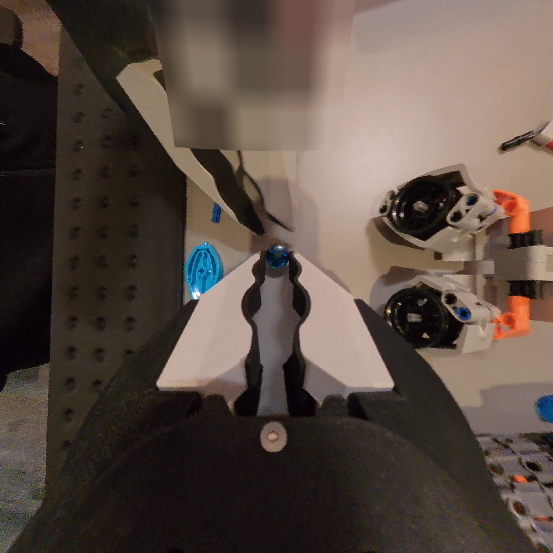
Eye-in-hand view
Quick check: how far is the black perforated panel seen at [105, 238] from the spot at [364, 32]? Answer in inches. Answer: ~9.3 in
Quick check: how far is the spot at [61, 265] from the small dark blue round stud seen at [277, 260]? Answer in inches. Answer: ~6.2 in
Quick check: how far is the spot at [123, 126] from the spot at [185, 526]? Answer in inches. Answer: ~8.6 in
Quick check: how far is the spot at [11, 457] from the spot at [487, 293]? Answer in inches. Answer: ~71.0 in
Along the viewing direction, how far away is the small dark blue round stud seen at [277, 260]? Answer in inches. Answer: ~5.9 in
distance from camera to the black perforated panel seen at [105, 238]? Answer in inches. Answer: ~6.5 in
Please tell me the depth of the spot at [11, 457] as seen from the camera. Answer in inches. Answer: ~41.4 in
